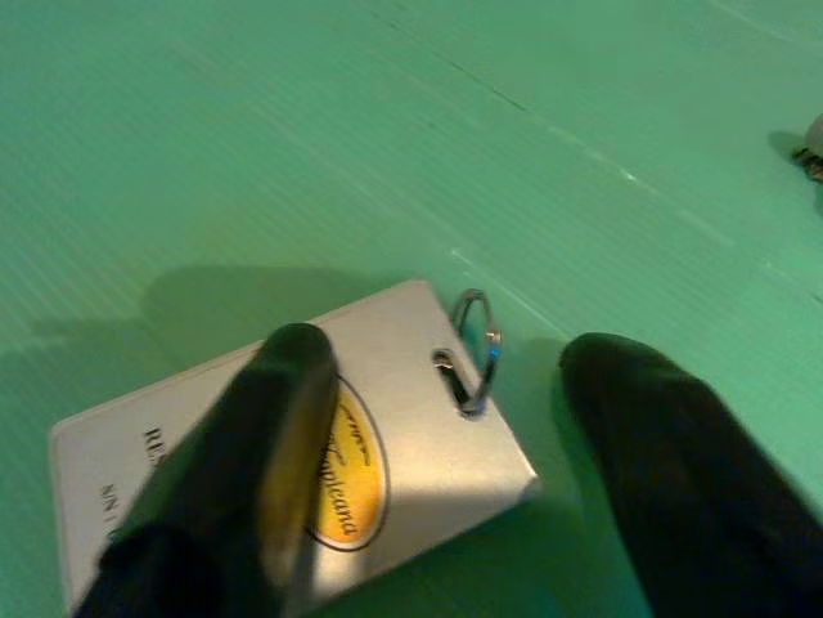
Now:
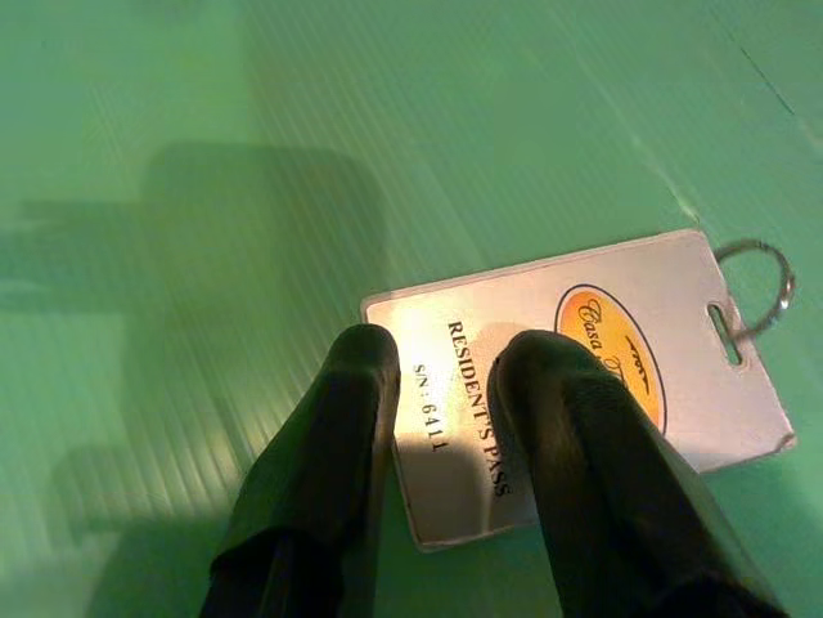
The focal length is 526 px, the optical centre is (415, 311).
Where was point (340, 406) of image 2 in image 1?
on the gripper
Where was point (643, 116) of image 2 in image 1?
[343, 215]
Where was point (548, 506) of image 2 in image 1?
on the gripper
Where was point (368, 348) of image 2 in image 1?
on the gripper
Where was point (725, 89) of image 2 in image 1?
[426, 152]
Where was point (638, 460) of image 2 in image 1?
on the gripper
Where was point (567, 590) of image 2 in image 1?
on the gripper
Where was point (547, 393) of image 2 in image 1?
on the gripper
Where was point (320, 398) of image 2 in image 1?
on the gripper
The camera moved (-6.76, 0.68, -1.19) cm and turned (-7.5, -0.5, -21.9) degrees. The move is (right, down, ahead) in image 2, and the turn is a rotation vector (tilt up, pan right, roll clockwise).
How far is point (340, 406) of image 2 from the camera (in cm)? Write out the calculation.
In image 1: it moves with the camera, so can't triangulate
Depth by eye ≈ 7.2 cm
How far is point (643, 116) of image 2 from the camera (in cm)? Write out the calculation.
In image 1: (343, 215)
Lens distortion: small
Corrected for the turn = (343, 215) rotated by (7.5, 0.5, 21.9) degrees = (401, 123)
Parallax in x = 401 − 643 = -242 px
Pixels from centre = 401 − 415 = -14 px
Depth = (focal length × move right − pixels from centre × move ahead) ÷ parallax = (526 × (-6.76) − (-14) × (-1.19)) ÷ (-242) = (-3555.76 − 16.66) ÷ (-242) = -3572.42 ÷ (-242) = 14.8 cm
